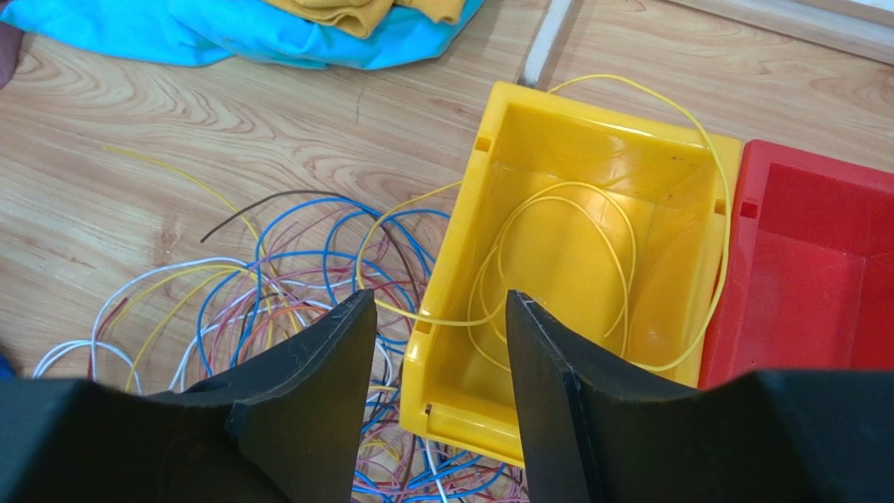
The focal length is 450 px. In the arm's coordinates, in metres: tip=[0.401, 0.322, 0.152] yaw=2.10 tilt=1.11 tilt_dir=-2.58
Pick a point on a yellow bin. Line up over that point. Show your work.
Yellow bin: at (554, 140)
Going straight down, the gripper lands at: (452, 316)
Gap right in the picture: about 0.054 m
Gap up in the picture: about 0.094 m
Picture right, in the arm's axes = (cos(yaw), sin(yaw)) = (cos(2.10), sin(2.10)) = (-0.505, 0.863)
Picture up, in the arm's axes = (-sin(yaw), cos(yaw)) = (-0.863, -0.505)
Move = gap right * picture right + gap up * picture up = 0.054 * (-0.505, 0.863) + 0.094 * (-0.863, -0.505) = (-0.108, -0.001) m
Target = tip + move = (0.401, 0.322) + (-0.108, -0.001) = (0.293, 0.321) m
Distance to move = sqrt((-0.108)^2 + (-0.001)^2) = 0.108 m
Lined up before moving (within 0.02 m)? 0.108 >= 0.02, so no
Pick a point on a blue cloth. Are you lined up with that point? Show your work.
Blue cloth: at (175, 32)
Going straight down, the gripper lands at: (452, 316)
Gap right in the picture: about -0.199 m
Gap up in the picture: about 0.208 m
Picture right, in the arm's axes = (cos(yaw), sin(yaw)) = (cos(2.10), sin(2.10)) = (-0.505, 0.863)
Picture up, in the arm's axes = (-sin(yaw), cos(yaw)) = (-0.863, -0.505)
Move = gap right * picture right + gap up * picture up = -0.199 * (-0.505, 0.863) + 0.208 * (-0.863, -0.505) = (-0.079, -0.277) m
Target = tip + move = (0.401, 0.322) + (-0.079, -0.277) = (0.322, 0.045) m
Distance to move = sqrt((-0.079)^2 + (-0.277)^2) = 0.288 m
Lined up (within 0.02 m)? 0.288 >= 0.02, so no
